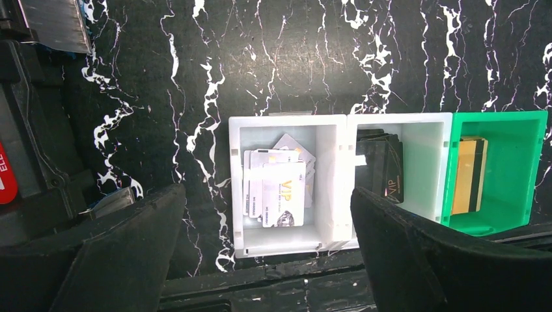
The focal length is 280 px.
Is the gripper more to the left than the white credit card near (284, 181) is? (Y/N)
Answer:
Y
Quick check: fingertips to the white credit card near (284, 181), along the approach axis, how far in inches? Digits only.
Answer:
4.9
